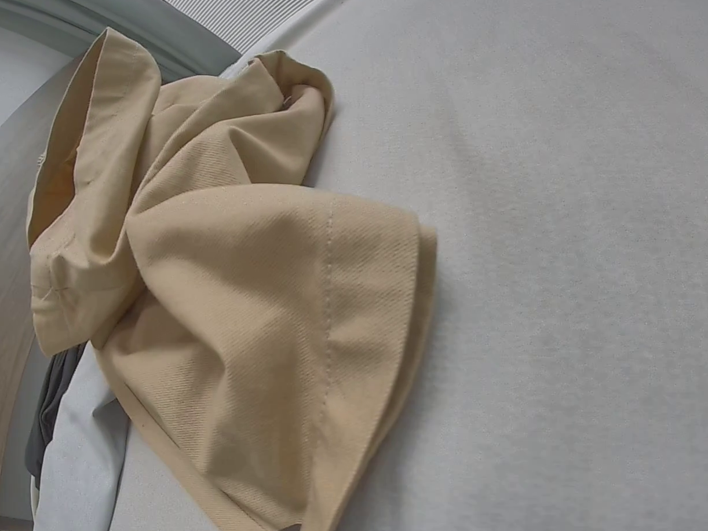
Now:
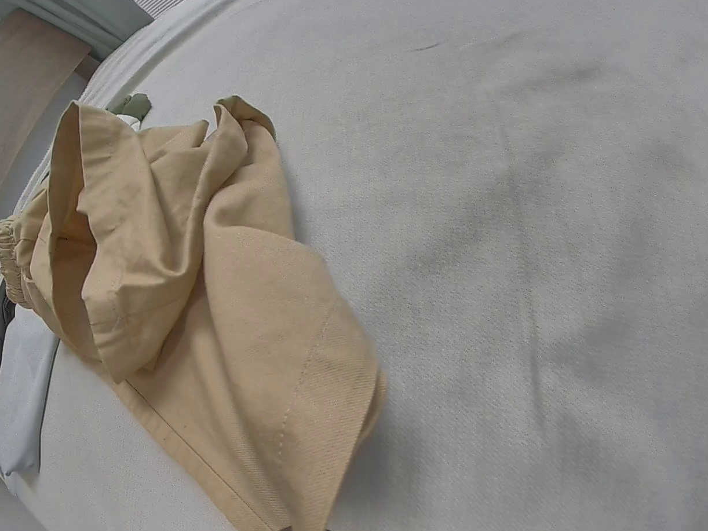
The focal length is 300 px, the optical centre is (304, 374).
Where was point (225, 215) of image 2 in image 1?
moved
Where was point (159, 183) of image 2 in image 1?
moved
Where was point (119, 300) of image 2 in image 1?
moved
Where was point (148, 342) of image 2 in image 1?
moved
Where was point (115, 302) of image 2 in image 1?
moved
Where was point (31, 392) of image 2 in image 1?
out of view
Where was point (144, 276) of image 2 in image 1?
moved
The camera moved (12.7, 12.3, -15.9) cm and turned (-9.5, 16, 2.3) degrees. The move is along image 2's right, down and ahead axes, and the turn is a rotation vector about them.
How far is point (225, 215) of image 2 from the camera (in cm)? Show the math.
In image 1: it moved, so can't triangulate
Depth ≈ 11.1 cm
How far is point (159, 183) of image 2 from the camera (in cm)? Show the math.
In image 1: it moved, so can't triangulate
Depth ≈ 12.5 cm
